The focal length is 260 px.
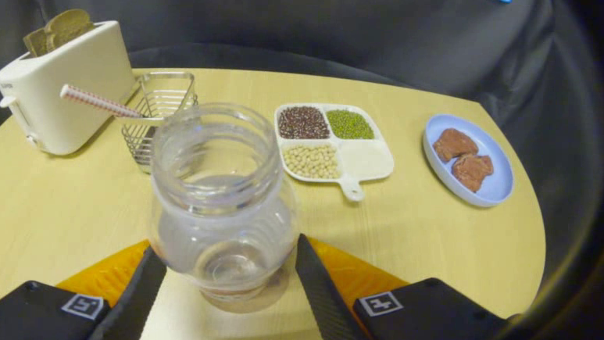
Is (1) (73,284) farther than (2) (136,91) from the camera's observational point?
No

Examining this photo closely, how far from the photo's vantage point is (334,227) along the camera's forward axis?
26.4cm

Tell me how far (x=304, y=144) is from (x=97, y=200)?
270 mm

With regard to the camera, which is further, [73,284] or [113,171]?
[113,171]

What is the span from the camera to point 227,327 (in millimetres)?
180

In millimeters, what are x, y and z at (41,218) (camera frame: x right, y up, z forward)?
(-313, -85, 189)

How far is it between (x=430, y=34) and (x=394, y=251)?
0.558m

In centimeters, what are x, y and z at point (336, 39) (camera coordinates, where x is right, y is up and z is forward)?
(10.0, 34.6, 53.5)

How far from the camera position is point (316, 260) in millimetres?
126

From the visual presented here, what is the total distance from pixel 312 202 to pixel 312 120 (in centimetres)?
13.7

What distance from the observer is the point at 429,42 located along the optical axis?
19.78 inches

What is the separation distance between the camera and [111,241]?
0.206m

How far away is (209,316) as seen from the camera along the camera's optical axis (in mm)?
183

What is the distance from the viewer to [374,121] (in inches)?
15.67

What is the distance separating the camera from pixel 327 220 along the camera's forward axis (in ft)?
0.882

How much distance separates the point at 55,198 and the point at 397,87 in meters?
0.642

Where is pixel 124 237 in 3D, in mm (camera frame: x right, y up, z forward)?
(-179, -88, 214)

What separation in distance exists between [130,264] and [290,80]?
43.9 cm

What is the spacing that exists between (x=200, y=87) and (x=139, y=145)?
208 millimetres

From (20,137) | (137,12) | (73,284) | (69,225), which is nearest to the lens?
(73,284)

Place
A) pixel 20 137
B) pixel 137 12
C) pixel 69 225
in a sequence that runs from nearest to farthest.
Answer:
pixel 69 225 → pixel 20 137 → pixel 137 12

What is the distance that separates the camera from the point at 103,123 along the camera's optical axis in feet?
1.037

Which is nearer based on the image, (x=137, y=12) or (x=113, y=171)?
(x=113, y=171)
